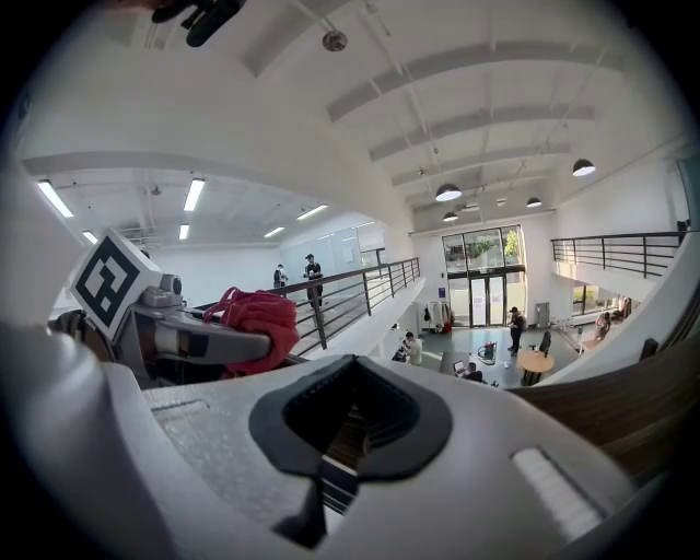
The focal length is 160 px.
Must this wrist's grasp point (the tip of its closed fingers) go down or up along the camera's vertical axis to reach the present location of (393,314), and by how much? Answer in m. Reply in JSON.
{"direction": "down", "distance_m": 0.773}

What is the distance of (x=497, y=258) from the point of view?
18.543ft

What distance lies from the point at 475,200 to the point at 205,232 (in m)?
9.384

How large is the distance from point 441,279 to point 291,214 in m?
6.672

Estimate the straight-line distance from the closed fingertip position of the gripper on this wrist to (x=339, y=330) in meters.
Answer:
2.318

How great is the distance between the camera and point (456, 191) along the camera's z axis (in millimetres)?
2535

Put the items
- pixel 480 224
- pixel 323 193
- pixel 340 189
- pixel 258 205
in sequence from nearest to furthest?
pixel 323 193 < pixel 340 189 < pixel 258 205 < pixel 480 224

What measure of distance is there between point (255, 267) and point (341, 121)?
603.0cm

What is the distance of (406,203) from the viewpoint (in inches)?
232.57

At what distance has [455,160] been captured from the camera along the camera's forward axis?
3.488 meters

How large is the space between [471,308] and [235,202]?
967.0 centimetres

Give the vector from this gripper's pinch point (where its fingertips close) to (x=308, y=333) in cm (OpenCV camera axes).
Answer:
(-51.0, 58.7, 164.2)

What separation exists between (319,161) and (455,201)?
5.735m

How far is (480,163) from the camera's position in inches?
125.77

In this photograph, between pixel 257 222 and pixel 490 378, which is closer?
pixel 490 378

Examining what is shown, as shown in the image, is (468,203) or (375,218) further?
(468,203)

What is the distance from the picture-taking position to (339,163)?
2381mm

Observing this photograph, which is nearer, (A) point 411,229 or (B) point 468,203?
(B) point 468,203

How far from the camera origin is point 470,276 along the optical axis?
6250mm

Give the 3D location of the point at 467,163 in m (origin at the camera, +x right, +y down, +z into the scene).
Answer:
(2.961, -2.968, 3.362)

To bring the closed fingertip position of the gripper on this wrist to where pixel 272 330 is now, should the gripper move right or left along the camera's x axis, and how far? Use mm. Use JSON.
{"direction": "left", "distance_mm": 74}

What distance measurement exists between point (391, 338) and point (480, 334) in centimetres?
484.8

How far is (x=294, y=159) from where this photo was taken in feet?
5.300

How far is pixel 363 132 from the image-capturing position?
2681mm

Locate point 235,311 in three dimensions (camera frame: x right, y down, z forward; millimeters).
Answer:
(-112, 33, 134)

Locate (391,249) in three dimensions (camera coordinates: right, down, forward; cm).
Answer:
(104.6, -75.9, 473.7)

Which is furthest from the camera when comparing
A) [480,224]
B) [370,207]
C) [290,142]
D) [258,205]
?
[480,224]
